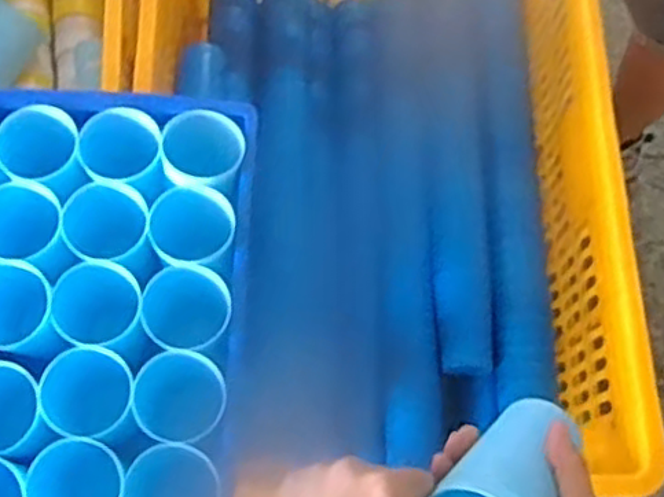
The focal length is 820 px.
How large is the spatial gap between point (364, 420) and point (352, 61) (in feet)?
1.411

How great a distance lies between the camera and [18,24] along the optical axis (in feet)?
2.911

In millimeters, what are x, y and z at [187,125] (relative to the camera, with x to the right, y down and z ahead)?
(-111, -93, 613)

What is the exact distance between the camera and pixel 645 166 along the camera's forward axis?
5.290ft

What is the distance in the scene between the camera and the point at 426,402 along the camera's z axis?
0.867 m

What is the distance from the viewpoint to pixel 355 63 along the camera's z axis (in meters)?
1.000

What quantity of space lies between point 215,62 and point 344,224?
0.763ft

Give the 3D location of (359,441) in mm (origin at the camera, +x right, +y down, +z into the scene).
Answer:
(25, 198, 857)

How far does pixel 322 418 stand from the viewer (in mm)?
873

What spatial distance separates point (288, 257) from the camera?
3.044 ft

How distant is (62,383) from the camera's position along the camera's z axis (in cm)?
55.7

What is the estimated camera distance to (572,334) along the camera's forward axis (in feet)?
2.782

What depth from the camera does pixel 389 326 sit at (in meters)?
0.899

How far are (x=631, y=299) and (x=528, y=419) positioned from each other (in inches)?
10.16

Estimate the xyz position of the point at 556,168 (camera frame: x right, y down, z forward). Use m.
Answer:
(0.237, -0.087, 0.905)

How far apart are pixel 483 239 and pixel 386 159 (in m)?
0.139
